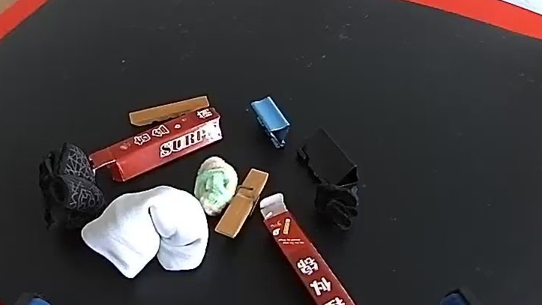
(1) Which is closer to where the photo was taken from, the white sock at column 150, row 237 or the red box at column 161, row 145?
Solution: the white sock
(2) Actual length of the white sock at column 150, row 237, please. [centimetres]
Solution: 6.9 cm
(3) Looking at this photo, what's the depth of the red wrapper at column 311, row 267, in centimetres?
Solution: 24.2 cm
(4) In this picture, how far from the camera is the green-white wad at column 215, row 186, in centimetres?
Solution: 27.7 cm
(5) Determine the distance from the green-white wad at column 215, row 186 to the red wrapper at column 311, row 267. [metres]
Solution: 0.076 m
